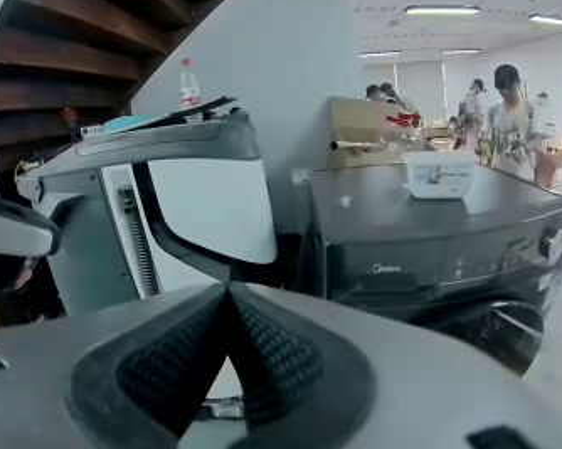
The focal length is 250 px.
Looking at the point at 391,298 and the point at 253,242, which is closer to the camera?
the point at 391,298

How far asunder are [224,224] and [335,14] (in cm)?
169.3

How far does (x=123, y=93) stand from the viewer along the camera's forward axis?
59.38 inches

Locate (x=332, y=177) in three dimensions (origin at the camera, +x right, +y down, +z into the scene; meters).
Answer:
(0.165, -0.144, 0.799)

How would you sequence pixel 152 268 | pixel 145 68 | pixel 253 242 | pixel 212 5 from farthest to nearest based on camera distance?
pixel 145 68, pixel 212 5, pixel 253 242, pixel 152 268

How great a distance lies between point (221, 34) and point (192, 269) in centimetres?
160.7

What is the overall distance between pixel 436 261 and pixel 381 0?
4202 millimetres

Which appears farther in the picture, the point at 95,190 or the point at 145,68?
the point at 145,68

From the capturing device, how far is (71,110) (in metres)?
0.992

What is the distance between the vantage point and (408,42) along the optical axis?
409.7 cm

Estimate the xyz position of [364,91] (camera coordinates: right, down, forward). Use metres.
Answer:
(0.624, -0.907, 1.627)

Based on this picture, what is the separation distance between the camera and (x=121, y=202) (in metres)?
0.494

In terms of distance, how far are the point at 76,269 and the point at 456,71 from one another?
673.6 cm

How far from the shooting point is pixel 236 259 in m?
0.625

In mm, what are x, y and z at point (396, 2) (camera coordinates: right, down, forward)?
(1931, -3176, 2831)

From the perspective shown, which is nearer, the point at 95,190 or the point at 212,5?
the point at 95,190

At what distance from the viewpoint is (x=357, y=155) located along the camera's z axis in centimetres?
111.3

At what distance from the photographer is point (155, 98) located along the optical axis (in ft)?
5.077

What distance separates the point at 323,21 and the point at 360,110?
67.3cm

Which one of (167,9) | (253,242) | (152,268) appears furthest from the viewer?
(167,9)

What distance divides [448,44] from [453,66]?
495 mm

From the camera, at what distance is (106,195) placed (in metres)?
0.481

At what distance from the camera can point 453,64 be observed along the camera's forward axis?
4.381m
